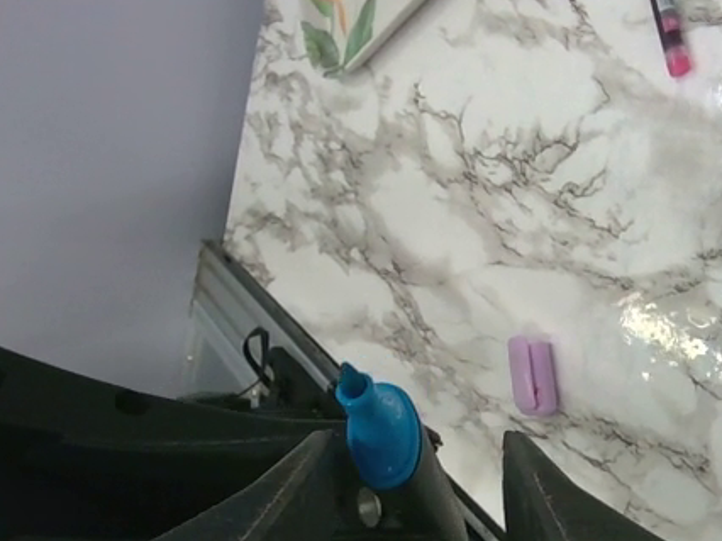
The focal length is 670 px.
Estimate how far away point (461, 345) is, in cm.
43.0
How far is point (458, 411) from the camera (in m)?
0.437
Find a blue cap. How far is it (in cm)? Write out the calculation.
Location: (382, 418)
Edges: (370, 378), (397, 485)
Span in the image = sqrt((397 - 370)^2 + (485 - 378)^2) = 110 px
True span ≈ 2.4 cm
Distance from the camera = focal length * true span / span in the image = 670 * 2.4 / 110 = 14.6 cm
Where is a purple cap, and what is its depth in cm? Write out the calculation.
Location: (529, 356)
Edges: (528, 340), (537, 414)
Span in the image = sqrt((537 - 528)^2 + (414 - 340)^2) = 75 px
True span ≈ 4.1 cm
Distance from the camera = focal length * true span / span in the image = 670 * 4.1 / 75 = 36.6 cm
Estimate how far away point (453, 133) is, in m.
0.422
